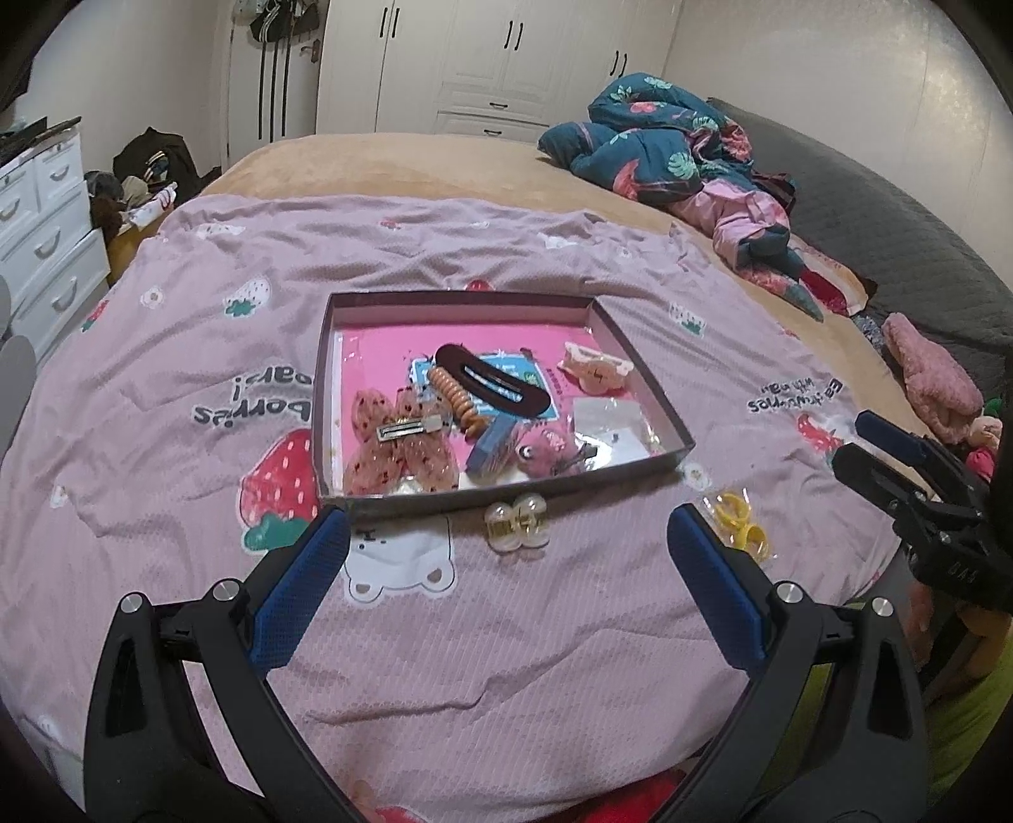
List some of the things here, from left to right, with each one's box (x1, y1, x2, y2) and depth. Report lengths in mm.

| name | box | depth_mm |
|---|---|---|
| shallow rectangular box | [312, 291, 694, 519] | 375 |
| pink hair clip | [343, 387, 460, 495] | 272 |
| dark brown hair clip | [434, 344, 551, 419] | 344 |
| white drawer cabinet | [435, 112, 546, 144] | 2086 |
| pink hair clip | [513, 422, 597, 479] | 289 |
| teal floral blanket | [538, 73, 822, 319] | 1027 |
| pink hair clip | [559, 342, 634, 396] | 377 |
| yellow hair tie | [705, 491, 769, 562] | 305 |

